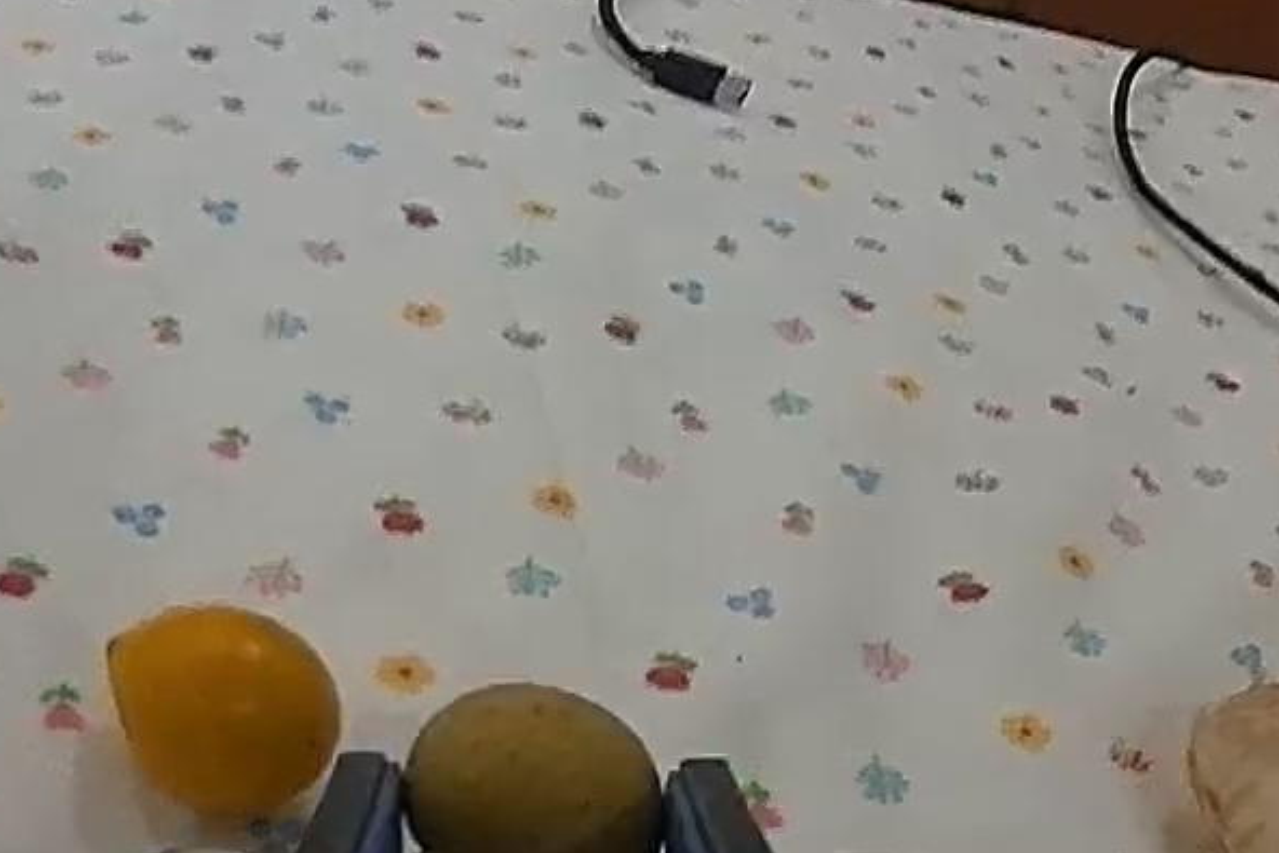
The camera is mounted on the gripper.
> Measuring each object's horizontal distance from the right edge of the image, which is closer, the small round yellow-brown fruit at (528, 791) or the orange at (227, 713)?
The small round yellow-brown fruit
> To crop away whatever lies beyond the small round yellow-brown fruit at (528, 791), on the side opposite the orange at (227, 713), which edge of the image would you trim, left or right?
Right
